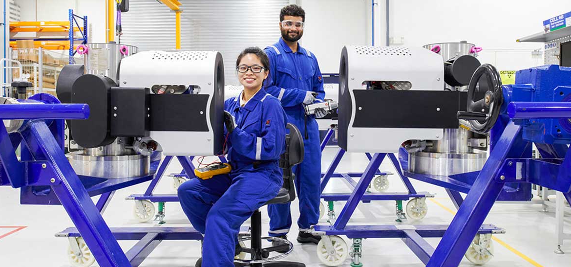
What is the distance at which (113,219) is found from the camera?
3.62 m

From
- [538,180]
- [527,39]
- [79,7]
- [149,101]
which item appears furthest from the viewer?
[79,7]

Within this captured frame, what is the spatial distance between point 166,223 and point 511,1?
8.61 m

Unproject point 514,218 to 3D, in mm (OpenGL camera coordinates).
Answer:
(1960, -725, -3629)

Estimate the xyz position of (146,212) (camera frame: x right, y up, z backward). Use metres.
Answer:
(-1.18, -0.68, -3.60)

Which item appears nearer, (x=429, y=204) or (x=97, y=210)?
(x=97, y=210)

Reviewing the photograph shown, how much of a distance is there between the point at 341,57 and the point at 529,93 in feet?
3.39

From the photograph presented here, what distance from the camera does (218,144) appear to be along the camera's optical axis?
2.06 meters

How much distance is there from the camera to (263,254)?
6.89 feet

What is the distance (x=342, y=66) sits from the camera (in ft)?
7.57

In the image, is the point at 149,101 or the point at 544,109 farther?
the point at 149,101

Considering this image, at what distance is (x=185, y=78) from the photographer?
2005mm

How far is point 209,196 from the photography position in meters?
1.98

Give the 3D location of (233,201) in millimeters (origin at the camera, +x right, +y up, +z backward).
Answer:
(-224, -295, -1831)

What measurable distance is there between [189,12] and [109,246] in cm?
988

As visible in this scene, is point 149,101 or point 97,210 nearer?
point 97,210

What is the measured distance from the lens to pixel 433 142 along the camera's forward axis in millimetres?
2358

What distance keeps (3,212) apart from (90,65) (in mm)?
2293

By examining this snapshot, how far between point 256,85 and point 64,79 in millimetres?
1076

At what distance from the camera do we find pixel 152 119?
2041mm

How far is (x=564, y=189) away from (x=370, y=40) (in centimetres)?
909

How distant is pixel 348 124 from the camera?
2099mm

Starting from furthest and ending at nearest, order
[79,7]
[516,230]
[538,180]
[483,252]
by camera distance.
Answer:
[79,7] > [516,230] > [483,252] > [538,180]
